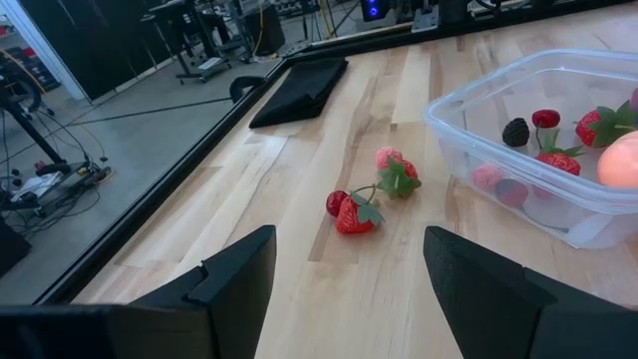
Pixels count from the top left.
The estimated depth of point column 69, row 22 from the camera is 386.6 centimeters.
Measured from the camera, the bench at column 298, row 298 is 25.1 centimeters away.
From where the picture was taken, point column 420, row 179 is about 32.2 centimeters away.
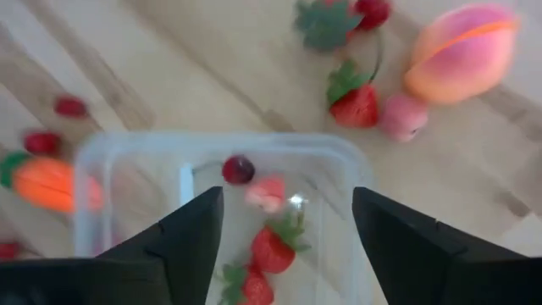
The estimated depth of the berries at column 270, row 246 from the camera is 21.1 centimeters.
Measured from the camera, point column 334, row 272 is 21.1 centimeters away.
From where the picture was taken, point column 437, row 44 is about 15.2 centimeters away.
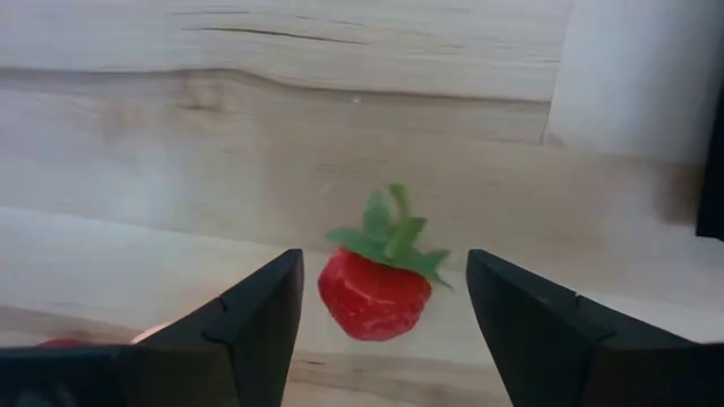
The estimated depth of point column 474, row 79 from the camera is 11.4 centimeters.
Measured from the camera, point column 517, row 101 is 11.3 centimeters away.
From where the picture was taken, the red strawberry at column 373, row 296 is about 11.2 centimeters away.
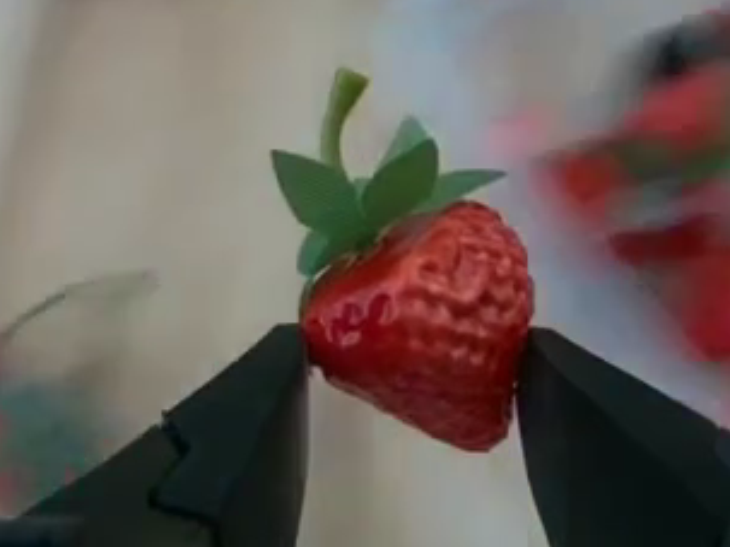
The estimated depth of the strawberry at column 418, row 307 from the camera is 9.7 centimeters.
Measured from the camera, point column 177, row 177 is 22.7 centimeters away.
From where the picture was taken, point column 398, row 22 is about 24.7 centimeters away.
